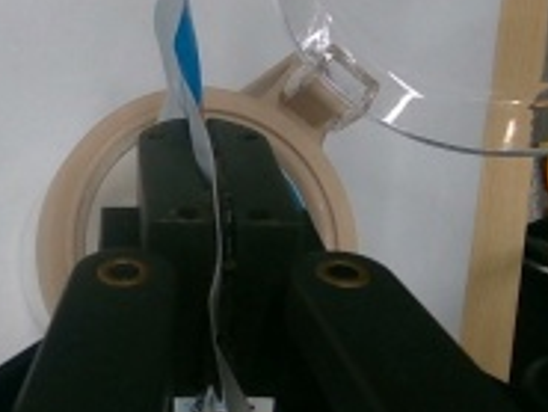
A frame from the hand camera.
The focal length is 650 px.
(1) depth of the point at <324, 78>
(A) 15.6 cm
(B) 31.5 cm
Solution: A
(2) depth of the point at <425, 54>
(A) 4.7 cm
(B) 31.3 cm
(C) 8.9 cm
(D) 16.7 cm
Solution: B
(3) depth of the point at <99, 149>
(A) 8.8 cm
(B) 14.5 cm
(C) 39.7 cm
(D) 24.0 cm
Solution: B
(4) depth of the point at <362, 108>
(A) 15.9 cm
(B) 8.4 cm
(C) 30.0 cm
(D) 4.5 cm
Solution: A
(5) depth of the point at <401, 37>
(A) 30.8 cm
(B) 8.3 cm
(C) 59.4 cm
(D) 16.0 cm
Solution: A
(6) depth of the point at <374, 140>
(A) 29.4 cm
(B) 9.6 cm
(C) 16.8 cm
(D) 5.5 cm
Solution: A
